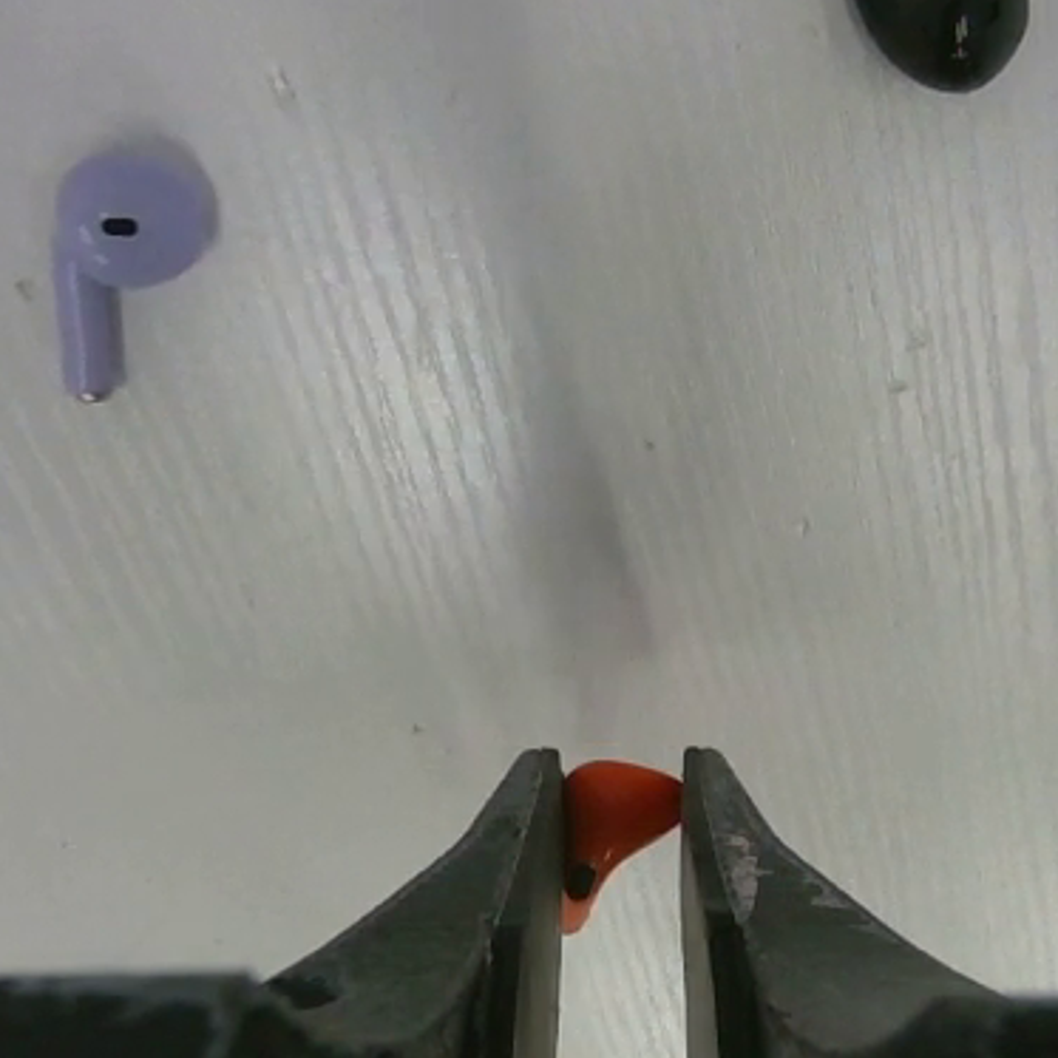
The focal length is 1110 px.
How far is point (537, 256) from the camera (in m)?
0.14
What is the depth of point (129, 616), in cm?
16.3
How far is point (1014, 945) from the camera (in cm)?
19.4
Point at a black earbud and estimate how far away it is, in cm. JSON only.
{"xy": [945, 15], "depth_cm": 12.1}
